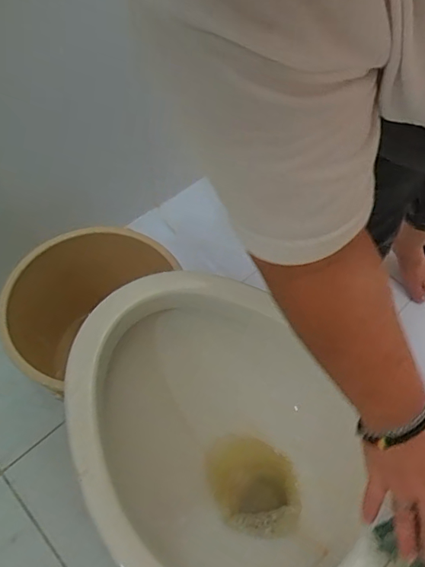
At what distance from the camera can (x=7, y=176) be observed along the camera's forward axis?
0.504m

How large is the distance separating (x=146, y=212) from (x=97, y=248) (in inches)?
7.74

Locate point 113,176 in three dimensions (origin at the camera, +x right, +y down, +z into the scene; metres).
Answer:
(-0.180, -0.196, 0.833)

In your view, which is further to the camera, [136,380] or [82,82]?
[82,82]

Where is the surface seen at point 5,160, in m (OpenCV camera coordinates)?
(-0.217, -0.130, 0.483)

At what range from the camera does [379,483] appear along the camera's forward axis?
1.342 feet

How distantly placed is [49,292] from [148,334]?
0.894 feet

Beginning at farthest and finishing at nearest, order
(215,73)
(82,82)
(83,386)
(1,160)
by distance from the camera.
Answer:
(82,82) > (83,386) > (1,160) > (215,73)

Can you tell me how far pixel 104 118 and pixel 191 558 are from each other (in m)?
0.656

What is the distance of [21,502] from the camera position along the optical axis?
80.1cm

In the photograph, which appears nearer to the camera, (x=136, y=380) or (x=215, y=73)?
(x=215, y=73)

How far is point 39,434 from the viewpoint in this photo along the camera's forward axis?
85.2cm

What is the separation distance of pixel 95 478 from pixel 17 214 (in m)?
0.332

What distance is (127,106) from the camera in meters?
0.821

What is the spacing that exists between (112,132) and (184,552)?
64.6 cm

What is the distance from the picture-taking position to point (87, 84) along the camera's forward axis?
685 millimetres

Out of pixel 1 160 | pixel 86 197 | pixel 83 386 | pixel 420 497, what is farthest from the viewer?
pixel 86 197

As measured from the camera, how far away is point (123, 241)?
3.048 ft

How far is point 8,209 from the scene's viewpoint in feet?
1.792

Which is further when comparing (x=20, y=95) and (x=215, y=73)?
(x=20, y=95)

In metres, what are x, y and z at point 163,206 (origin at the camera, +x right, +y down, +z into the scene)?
(-0.113, -0.179, 1.056)

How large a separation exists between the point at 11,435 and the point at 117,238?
1.359 feet

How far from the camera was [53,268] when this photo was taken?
30.39 inches
